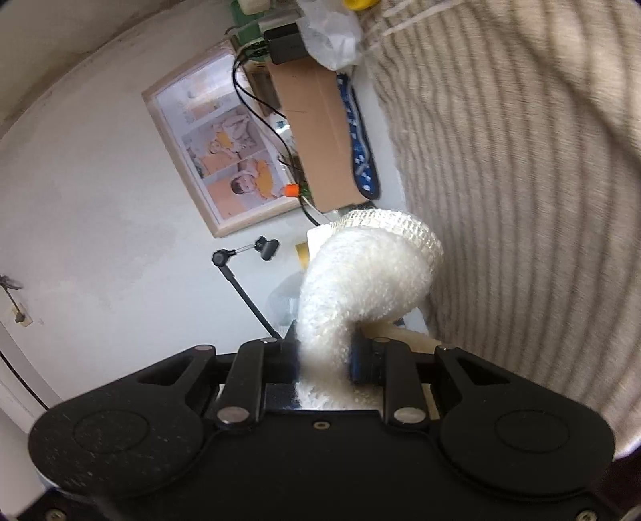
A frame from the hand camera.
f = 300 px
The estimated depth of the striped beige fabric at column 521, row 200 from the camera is 0.140 metres.
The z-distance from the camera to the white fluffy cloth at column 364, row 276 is 0.118 metres.
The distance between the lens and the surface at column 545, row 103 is 0.093 metres.
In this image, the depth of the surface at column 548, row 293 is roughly 0.138 metres.
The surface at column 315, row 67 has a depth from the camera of 0.377 metres.
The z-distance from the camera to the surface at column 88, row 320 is 0.685 metres.
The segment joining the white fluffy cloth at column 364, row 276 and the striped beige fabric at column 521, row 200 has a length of 0.107 metres.
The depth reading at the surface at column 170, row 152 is 0.537 metres.
